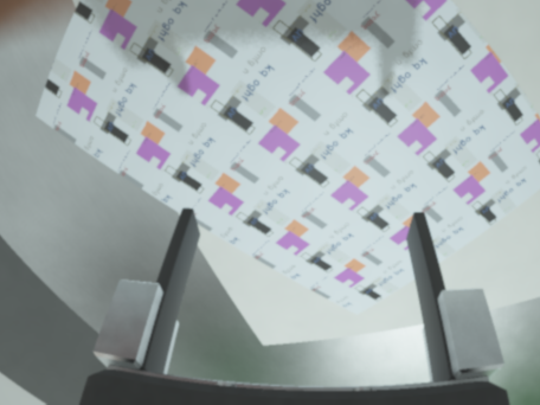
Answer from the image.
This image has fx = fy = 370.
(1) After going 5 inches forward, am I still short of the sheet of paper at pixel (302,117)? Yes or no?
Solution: no
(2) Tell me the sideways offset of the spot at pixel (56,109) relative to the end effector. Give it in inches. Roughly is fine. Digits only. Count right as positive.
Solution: -6
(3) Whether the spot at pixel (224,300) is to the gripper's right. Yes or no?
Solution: no
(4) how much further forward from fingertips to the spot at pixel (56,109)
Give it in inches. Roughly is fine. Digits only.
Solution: 3
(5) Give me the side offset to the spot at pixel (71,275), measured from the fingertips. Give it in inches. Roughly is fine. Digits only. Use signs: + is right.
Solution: -9
